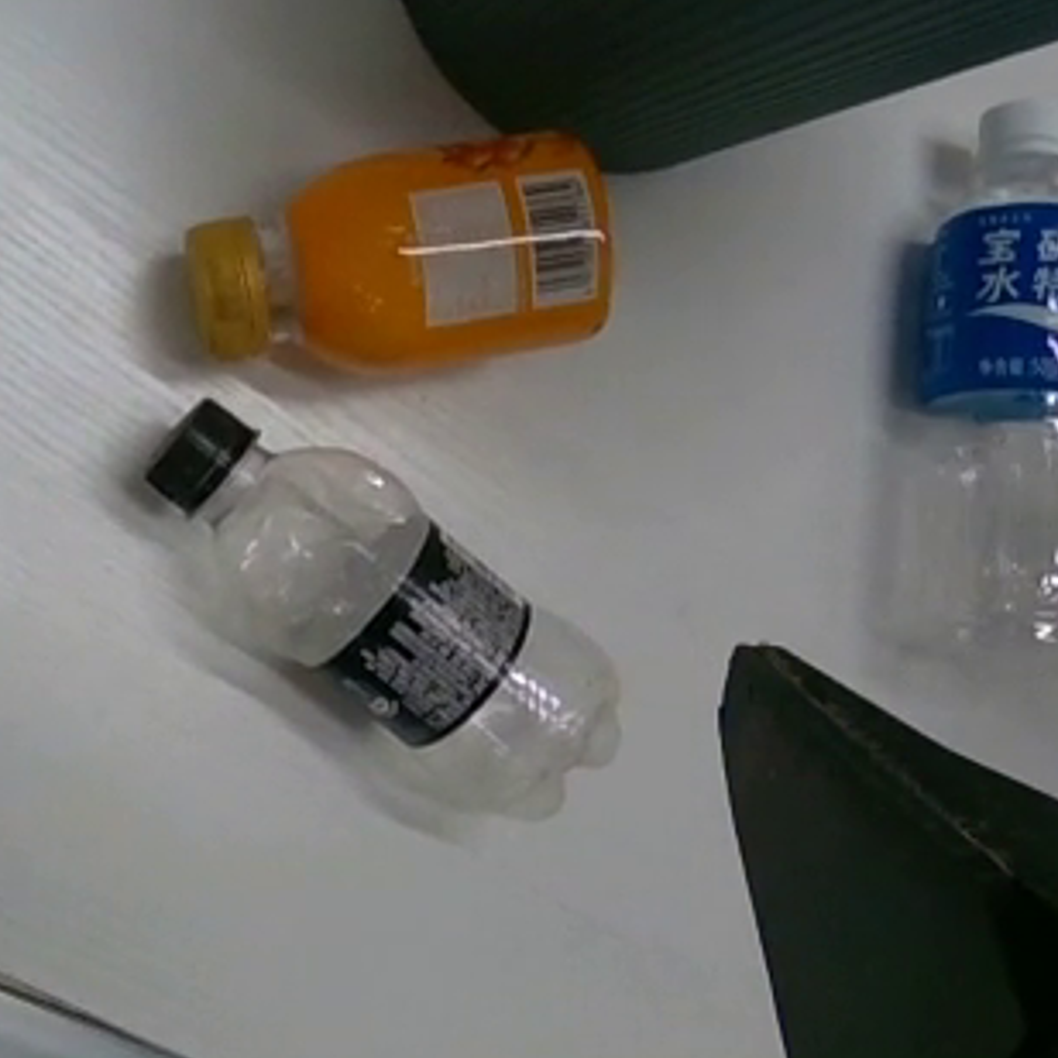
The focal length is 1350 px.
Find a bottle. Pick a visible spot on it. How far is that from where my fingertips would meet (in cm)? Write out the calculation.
Where the fingertips would meet: pixel (341, 670), depth ≈ 14.9 cm
Bottle: pixel (341, 582), depth ≈ 36.6 cm
Forward = object depth − fingertip depth = 36.6 − 14.9 = 21.7 cm
Right of the fingertips ≈ -0.8 cm
Down from the fingertips ≈ 0.1 cm
Total distance = √(forward² + right² + down²) = √(21.7² + (-0.8)² + 0.1²) = 21.7 cm
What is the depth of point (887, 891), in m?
0.10
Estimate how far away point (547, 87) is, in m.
0.41
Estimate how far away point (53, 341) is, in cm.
38.5
